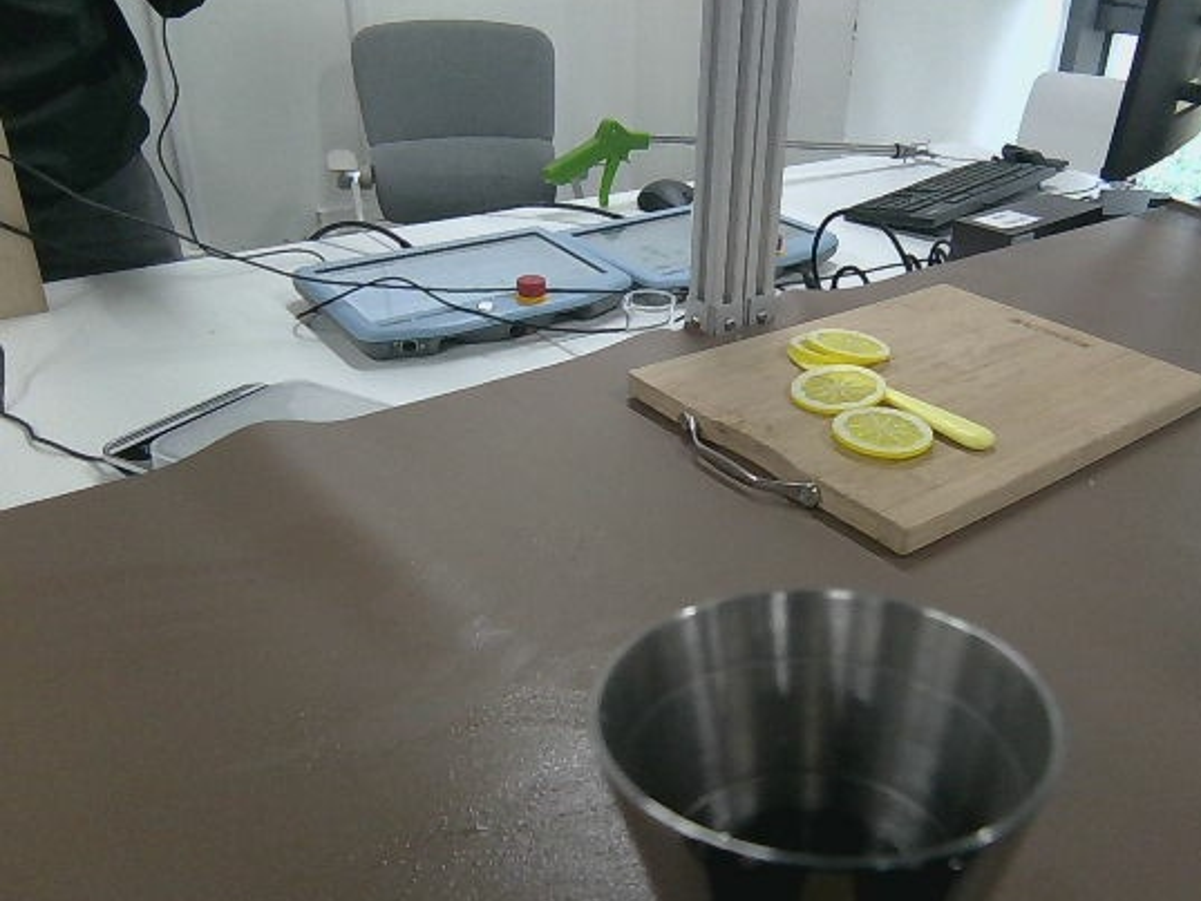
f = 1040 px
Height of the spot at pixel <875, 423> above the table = 25 mm
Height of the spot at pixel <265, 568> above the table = 0 mm
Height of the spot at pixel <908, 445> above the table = 24 mm
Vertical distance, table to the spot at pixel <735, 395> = 16 mm
